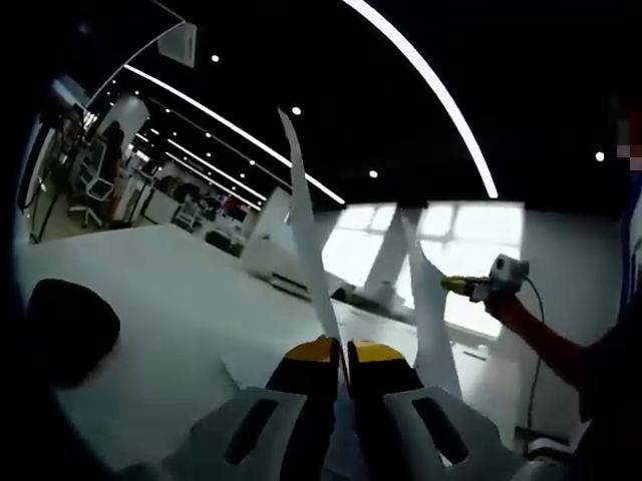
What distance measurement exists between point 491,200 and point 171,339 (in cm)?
345.9

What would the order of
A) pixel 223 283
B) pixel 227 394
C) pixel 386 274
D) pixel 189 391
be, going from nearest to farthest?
pixel 189 391 < pixel 227 394 < pixel 223 283 < pixel 386 274

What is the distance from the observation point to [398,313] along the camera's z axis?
2.523m

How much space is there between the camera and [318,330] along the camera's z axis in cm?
45.9

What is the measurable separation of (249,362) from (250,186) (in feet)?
20.146

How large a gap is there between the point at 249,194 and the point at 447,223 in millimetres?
5079

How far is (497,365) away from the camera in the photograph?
2.614ft

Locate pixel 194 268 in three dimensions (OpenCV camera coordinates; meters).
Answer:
(-0.333, 0.062, 0.400)

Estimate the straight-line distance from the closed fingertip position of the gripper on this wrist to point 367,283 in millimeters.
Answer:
3554

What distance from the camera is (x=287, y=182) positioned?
560.6 centimetres

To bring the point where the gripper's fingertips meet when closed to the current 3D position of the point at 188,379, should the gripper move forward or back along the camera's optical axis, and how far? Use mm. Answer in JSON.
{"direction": "back", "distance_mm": 23}

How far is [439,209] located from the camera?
3189 millimetres

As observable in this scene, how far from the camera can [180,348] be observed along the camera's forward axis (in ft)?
0.429

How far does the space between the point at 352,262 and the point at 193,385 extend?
4.085 m

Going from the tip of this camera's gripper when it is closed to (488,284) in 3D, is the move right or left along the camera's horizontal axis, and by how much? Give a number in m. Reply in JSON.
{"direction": "right", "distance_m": 0.310}

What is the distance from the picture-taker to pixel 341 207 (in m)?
5.552

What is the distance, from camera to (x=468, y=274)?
7.686 ft

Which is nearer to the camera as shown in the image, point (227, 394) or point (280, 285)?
point (227, 394)

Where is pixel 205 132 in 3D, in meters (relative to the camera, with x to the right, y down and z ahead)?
(-3.380, -2.731, 4.023)

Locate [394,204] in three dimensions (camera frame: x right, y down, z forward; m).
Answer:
(1.105, -0.720, 4.074)

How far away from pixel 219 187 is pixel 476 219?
19.564 feet

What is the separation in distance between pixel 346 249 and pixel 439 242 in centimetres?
208.3

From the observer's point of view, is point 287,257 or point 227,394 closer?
point 227,394

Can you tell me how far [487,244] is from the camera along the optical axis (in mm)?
2313

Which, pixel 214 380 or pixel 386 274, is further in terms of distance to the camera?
pixel 386 274

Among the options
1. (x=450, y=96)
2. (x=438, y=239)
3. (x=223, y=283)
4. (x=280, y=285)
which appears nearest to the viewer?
(x=223, y=283)

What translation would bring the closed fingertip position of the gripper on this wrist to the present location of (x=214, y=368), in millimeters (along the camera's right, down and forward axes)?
(-108, 62, 13)
